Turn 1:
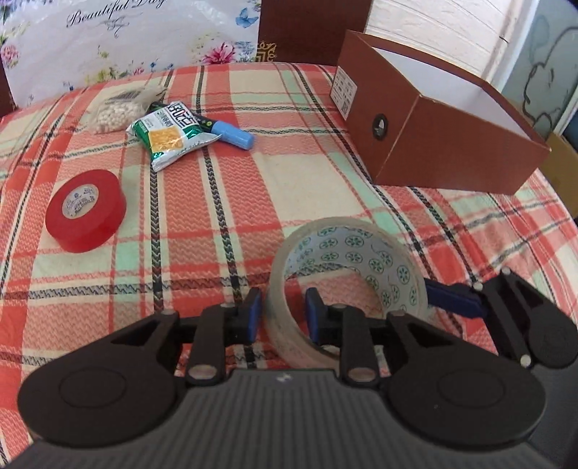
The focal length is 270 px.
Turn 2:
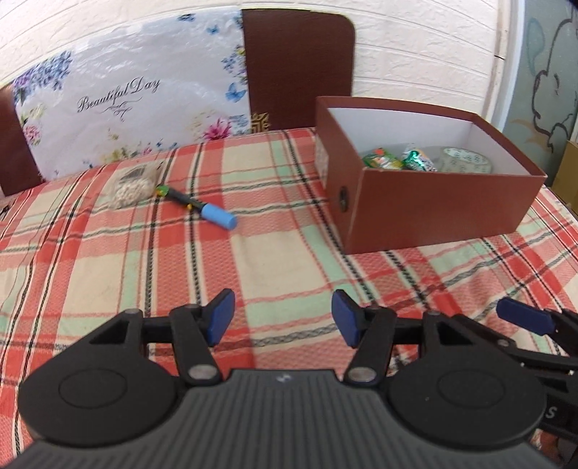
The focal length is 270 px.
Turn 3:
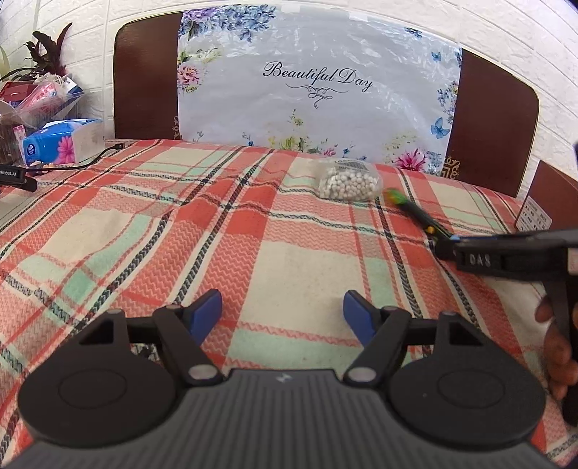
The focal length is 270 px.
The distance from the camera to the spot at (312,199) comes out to 10 in.
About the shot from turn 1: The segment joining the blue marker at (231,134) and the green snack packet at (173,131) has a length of 2 in.
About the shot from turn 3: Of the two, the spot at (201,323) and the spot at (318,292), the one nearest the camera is the spot at (201,323).
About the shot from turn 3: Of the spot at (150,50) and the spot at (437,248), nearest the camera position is the spot at (437,248).
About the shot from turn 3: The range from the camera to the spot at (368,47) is 13 in.
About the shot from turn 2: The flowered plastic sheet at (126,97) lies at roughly 14 in from the camera.
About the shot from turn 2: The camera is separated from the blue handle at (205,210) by 11 in.
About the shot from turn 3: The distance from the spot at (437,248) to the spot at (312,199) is 5 in.
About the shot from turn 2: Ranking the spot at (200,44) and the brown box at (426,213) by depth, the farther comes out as the spot at (200,44).
